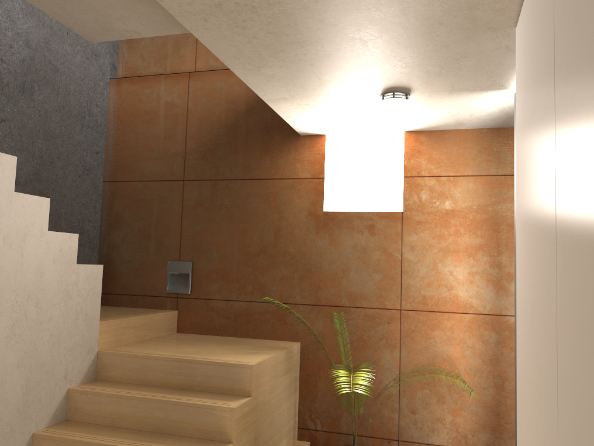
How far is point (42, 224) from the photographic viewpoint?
2.82 metres

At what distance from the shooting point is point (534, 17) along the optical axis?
1700mm

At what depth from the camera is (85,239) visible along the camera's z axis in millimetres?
4349

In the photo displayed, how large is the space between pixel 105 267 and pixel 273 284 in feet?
5.04

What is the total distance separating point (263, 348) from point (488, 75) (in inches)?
87.7

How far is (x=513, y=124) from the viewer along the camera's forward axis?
3589 mm

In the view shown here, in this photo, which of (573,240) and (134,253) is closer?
(573,240)

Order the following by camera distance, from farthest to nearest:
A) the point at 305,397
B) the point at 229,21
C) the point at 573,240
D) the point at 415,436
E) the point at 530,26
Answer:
the point at 305,397, the point at 415,436, the point at 229,21, the point at 530,26, the point at 573,240

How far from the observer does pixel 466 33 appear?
2.24 meters

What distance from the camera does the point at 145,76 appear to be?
14.9 ft

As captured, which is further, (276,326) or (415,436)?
(276,326)

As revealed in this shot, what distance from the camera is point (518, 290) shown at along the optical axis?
2.00 meters

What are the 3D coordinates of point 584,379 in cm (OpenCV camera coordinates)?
(58, 31, 104)

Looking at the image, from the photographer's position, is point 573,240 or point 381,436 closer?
point 573,240

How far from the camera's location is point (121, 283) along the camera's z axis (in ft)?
14.5

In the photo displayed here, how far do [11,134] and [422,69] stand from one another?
280 centimetres

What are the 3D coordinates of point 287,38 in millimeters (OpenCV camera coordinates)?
(-41, -837, 2360)

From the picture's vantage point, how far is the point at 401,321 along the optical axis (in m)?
3.74

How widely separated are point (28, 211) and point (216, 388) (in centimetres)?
143

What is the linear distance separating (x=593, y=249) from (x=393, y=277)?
283 centimetres

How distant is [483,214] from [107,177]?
3.13m

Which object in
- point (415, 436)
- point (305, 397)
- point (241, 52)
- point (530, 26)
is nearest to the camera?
point (530, 26)

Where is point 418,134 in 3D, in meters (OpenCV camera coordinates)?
(0.90, -0.65, 3.83)
